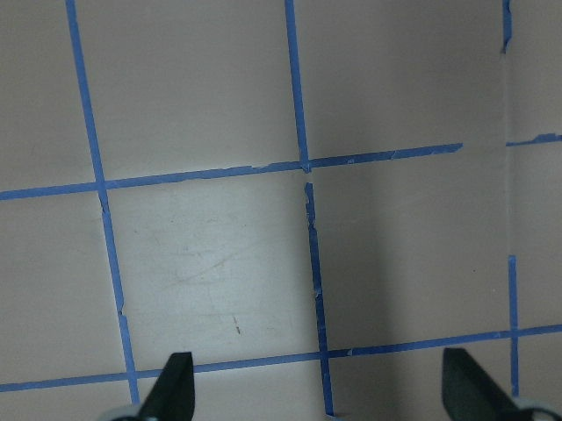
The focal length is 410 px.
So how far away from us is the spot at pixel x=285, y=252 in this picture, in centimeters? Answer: About 49.2 cm.
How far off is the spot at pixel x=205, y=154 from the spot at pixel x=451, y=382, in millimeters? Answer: About 390 mm.
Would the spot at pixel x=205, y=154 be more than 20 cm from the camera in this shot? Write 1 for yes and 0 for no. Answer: 1
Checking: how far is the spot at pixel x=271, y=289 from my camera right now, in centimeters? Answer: About 49.8 cm.
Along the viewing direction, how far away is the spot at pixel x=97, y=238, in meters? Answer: About 0.486 m.
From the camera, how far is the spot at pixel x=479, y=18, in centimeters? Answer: About 45.9 cm.
